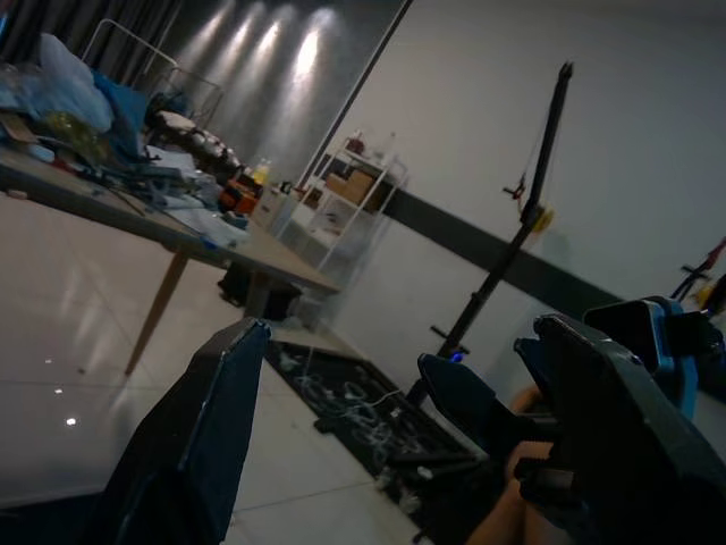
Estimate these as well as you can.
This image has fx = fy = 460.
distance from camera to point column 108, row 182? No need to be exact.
0.83 meters
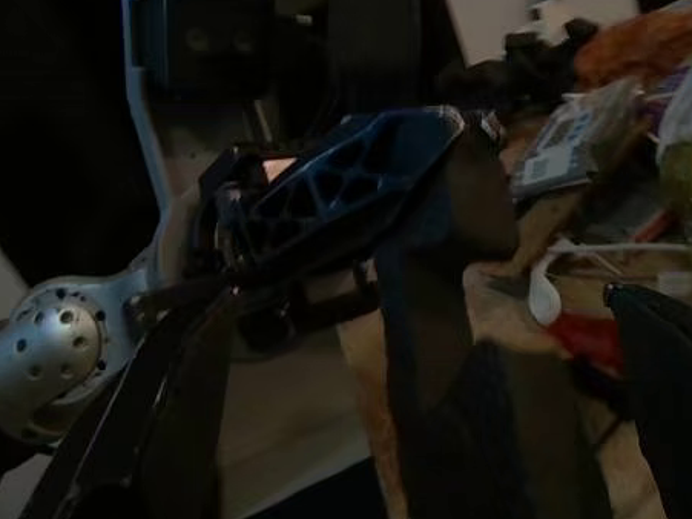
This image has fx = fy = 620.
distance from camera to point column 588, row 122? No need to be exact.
0.42 meters
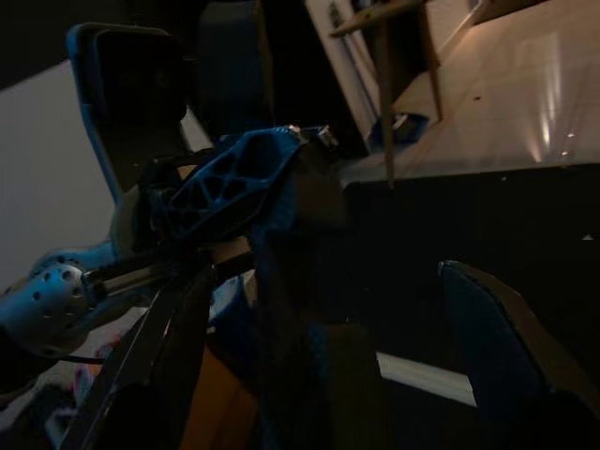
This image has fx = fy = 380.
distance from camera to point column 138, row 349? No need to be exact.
0.07 meters
